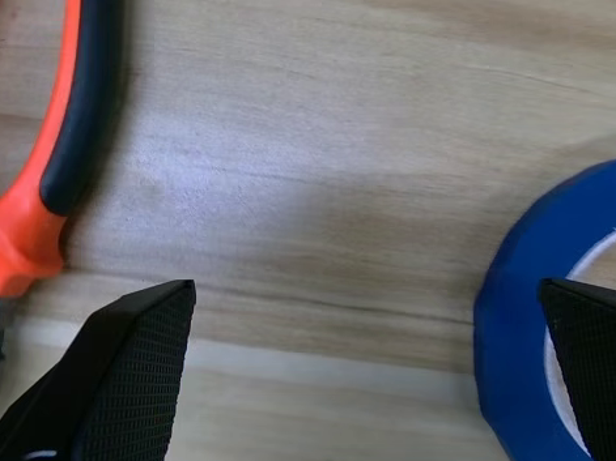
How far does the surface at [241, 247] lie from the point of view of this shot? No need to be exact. 15 centimetres.
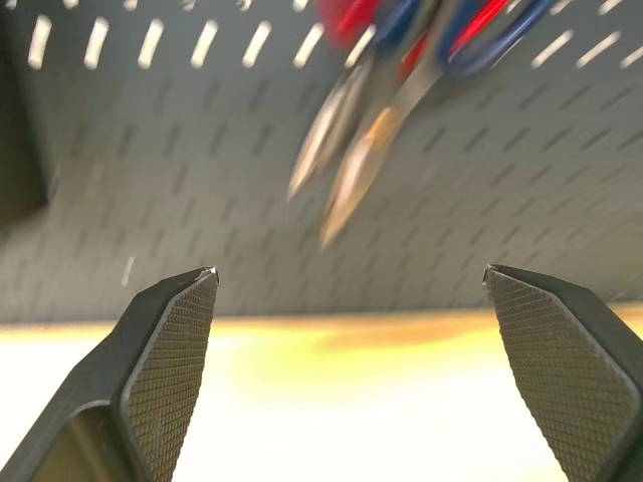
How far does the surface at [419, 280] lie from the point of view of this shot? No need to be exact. 29 centimetres.
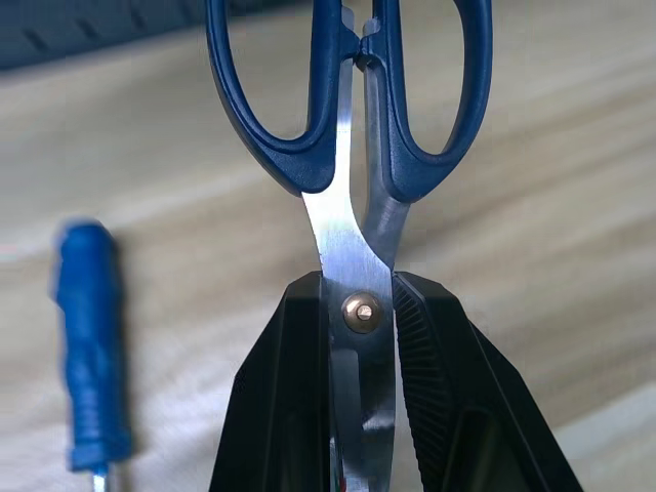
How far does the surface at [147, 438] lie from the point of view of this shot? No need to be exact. 14 centimetres.
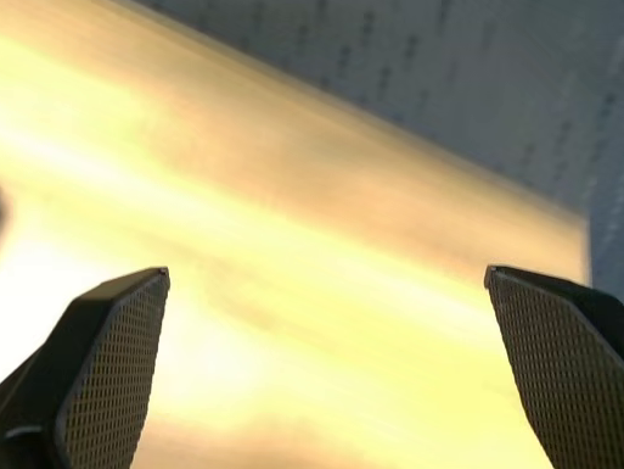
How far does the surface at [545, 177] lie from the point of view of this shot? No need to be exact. 32 centimetres.
